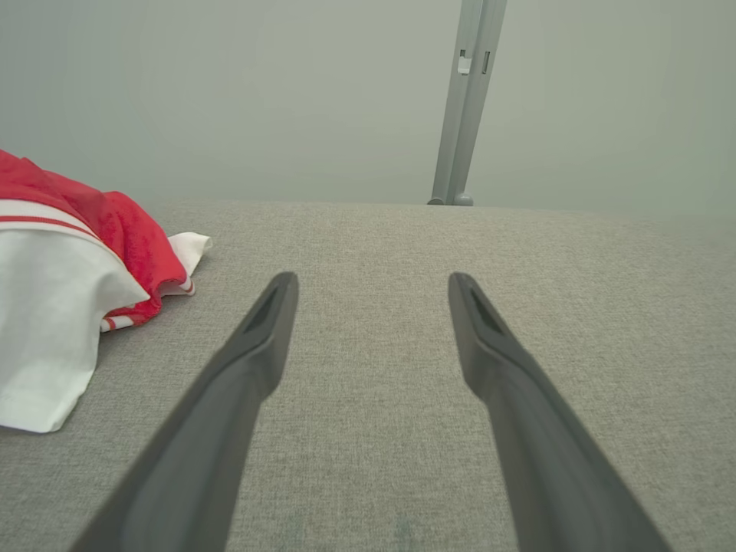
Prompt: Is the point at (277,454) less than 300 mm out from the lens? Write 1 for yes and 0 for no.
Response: 1

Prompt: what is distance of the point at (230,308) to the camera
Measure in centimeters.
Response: About 25.8 cm from the camera.

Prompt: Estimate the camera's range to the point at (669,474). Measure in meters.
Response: I'd estimate 0.188 m.

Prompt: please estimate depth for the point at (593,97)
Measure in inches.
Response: 25.4 in from the camera.

